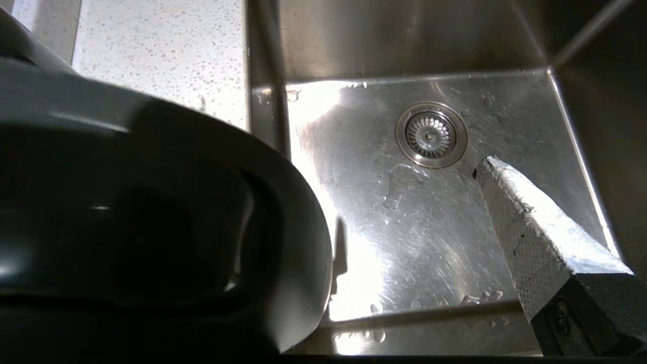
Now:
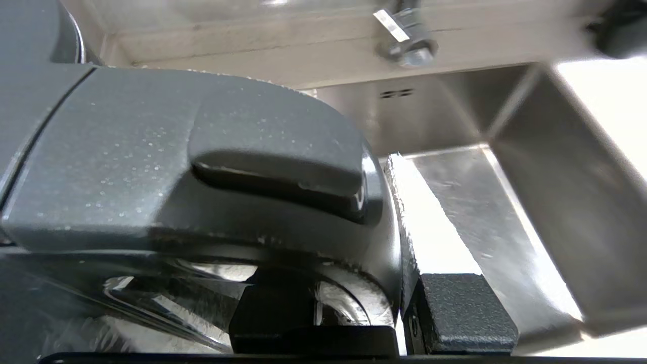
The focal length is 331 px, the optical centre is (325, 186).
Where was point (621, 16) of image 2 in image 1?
out of view
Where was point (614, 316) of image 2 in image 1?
out of view
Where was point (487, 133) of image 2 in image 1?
[554, 57]
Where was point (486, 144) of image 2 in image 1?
[550, 70]
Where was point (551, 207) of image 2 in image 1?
[627, 154]
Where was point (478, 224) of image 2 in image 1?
[525, 167]
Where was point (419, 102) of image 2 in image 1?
out of view
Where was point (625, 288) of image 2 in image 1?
out of view
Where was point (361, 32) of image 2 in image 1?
out of view
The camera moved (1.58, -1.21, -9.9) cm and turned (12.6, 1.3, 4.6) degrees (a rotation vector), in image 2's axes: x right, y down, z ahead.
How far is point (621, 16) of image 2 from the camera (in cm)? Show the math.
In image 1: out of view, so can't triangulate
Depth: about 48.1 cm
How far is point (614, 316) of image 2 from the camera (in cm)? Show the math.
In image 1: out of view, so can't triangulate
Depth: about 47.7 cm
